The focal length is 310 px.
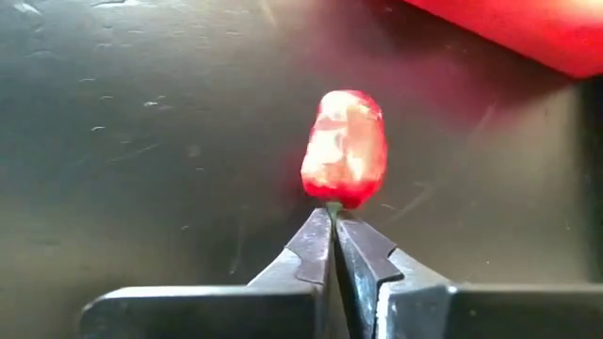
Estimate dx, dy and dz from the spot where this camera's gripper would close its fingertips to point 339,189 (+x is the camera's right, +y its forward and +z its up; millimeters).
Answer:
(0, -13, 13)

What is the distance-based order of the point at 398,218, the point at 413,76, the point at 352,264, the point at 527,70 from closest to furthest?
the point at 352,264 < the point at 398,218 < the point at 413,76 < the point at 527,70

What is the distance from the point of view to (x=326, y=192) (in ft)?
0.32

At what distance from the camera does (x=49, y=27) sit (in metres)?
0.11

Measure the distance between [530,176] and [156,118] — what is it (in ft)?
0.55

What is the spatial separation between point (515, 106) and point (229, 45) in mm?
144

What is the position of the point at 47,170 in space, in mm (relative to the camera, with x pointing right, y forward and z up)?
(-86, 100, 0)

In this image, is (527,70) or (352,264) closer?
(352,264)

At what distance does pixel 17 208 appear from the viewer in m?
0.10

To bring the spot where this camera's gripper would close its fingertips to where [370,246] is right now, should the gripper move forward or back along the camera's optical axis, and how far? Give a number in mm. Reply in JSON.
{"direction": "back", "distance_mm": 34}

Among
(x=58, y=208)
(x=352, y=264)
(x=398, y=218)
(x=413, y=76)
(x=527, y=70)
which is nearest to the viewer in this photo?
(x=352, y=264)

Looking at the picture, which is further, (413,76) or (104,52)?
(413,76)

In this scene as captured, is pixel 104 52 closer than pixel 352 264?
No

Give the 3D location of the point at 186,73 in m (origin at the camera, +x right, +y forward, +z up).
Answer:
(-0.048, 0.120, 0.038)

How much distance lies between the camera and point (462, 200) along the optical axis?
0.437ft

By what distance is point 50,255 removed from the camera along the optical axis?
94mm

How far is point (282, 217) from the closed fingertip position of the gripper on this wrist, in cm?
2.0

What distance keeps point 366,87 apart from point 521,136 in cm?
8.4

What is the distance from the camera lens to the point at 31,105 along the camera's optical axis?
0.10 metres

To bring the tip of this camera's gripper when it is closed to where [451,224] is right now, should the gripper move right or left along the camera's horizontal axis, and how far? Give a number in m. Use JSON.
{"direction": "right", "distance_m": 0.051}

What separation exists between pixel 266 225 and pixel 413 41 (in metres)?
0.12

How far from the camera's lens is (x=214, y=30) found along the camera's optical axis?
12.8 cm

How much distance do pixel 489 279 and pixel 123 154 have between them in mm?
150

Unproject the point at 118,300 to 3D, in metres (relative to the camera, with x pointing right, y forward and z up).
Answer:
(-0.021, 0.034, -0.015)

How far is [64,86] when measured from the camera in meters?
0.11

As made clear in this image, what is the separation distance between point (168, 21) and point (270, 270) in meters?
0.11

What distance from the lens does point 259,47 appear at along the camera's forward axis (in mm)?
131
